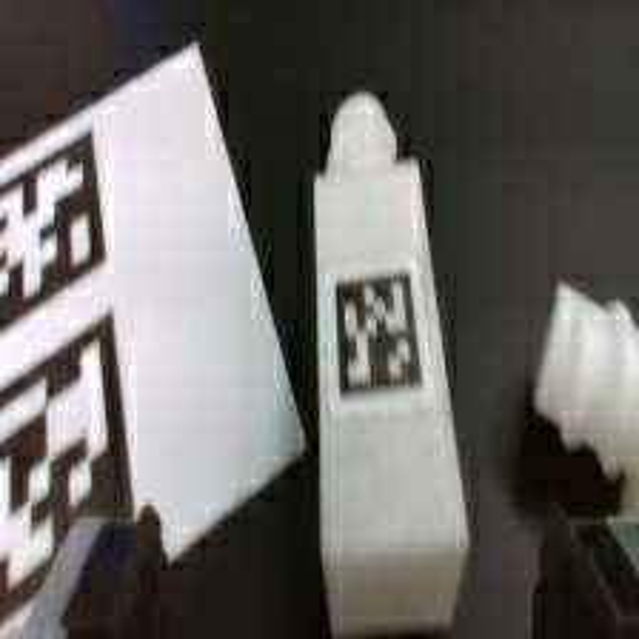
Work out how far the surface at (246, 141) is from the surface at (486, 469).
[A] 26 mm
[B] 117 mm
[C] 56 mm
Answer:
B
In terms of distance to the camera, which is greater: the surface at (221, 126) or the surface at (52, 318)?
[A] the surface at (52, 318)
[B] the surface at (221, 126)
Answer:
B
I need to know which is nearer the camera, the surface at (246, 141) or the surface at (87, 509).
[A] the surface at (246, 141)
[B] the surface at (87, 509)
Answer:
B
Depth of the surface at (44, 126) from the viewer?
[A] 201 mm
[B] 962 mm
[C] 440 mm
[D] 92 mm
Answer:
A
The surface at (486, 469) or the surface at (218, 152): which one is farther away from the camera?
[A] the surface at (486, 469)
[B] the surface at (218, 152)
Answer:
B
Report the point-to-point distance between the surface at (221, 126) and the surface at (44, 126).
[A] 146 mm
[B] 82 mm
Answer:
B
